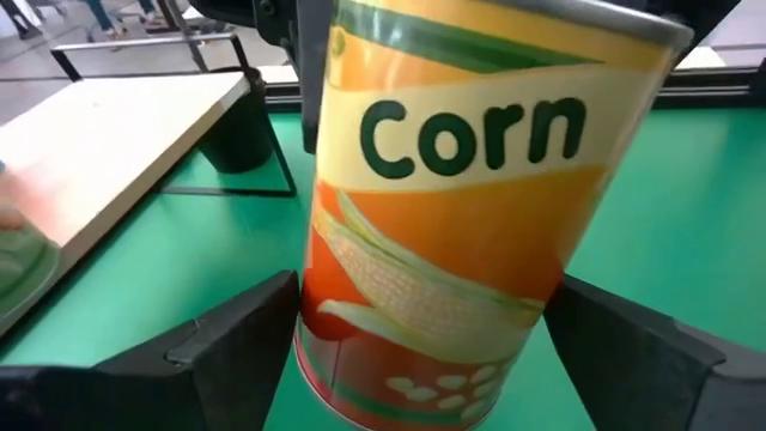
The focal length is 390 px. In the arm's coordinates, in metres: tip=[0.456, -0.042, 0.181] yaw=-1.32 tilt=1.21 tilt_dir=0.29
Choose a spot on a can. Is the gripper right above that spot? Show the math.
Can: pixel (455, 216)
Where the gripper would land: (422, 286)
Offset right in the image ≈ 0.007 m
Offset up in the image ≈ -0.018 m (as if seen from straight overhead; perspective puts the point's pixel above the landing spot)
Image right, in the arm's axes = (cos(yaw), sin(yaw)) = (cos(-1.32), sin(-1.32)) = (0.248, -0.969)
Image up, in the arm's axes = (-sin(yaw), cos(yaw)) = (0.969, 0.248)
Move = offset right × image right + offset up × image up = 0.007 × (0.248, -0.969) + (-0.018) × (0.969, 0.248) = (-0.016, -0.011) m
New position = tip + move = (0.456, -0.042) + (-0.016, -0.011) = (0.440, -0.053) m
Distance to move = √((-0.016)² + (-0.011)²) = 0.019 m
Lined up (within 0.02 m)? 0.019 < 0.02, so yes
